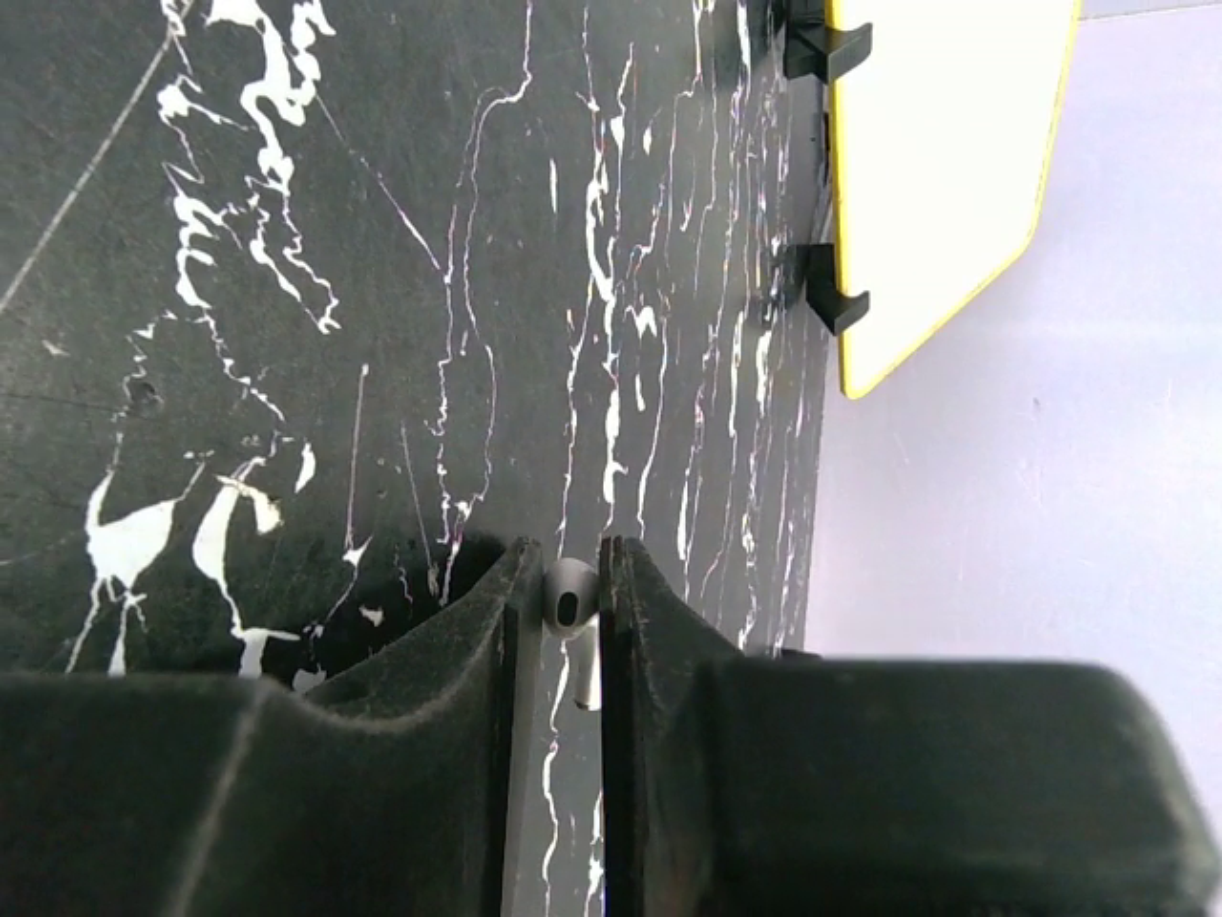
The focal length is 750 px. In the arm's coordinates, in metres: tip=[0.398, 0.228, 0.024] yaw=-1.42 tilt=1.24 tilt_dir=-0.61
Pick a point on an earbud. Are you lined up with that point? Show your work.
Earbud: pixel (569, 583)
Going straight down, the gripper lands at: (523, 544)
Gap right in the picture ≈ -0.005 m, after correcting for the viewing angle (in raw pixels, the point is right of the landing spot)
Gap up in the picture ≈ -0.005 m
Picture right, in the arm's axes = (cos(yaw), sin(yaw)) = (cos(-1.42), sin(-1.42)) = (0.150, -0.989)
Picture up, in the arm's axes = (-sin(yaw), cos(yaw)) = (0.989, 0.150)
Move = gap right * picture right + gap up * picture up = -0.005 * (0.150, -0.989) + (-0.005) * (0.989, 0.150) = (-0.006, 0.004) m
Goal = tip + move = (0.398, 0.228) + (-0.006, 0.004) = (0.392, 0.232) m
Distance to move = sqrt((-0.006)^2 + 0.004^2) = 0.007 m
Lined up (within 0.02 m)? 0.007 < 0.02, so yes
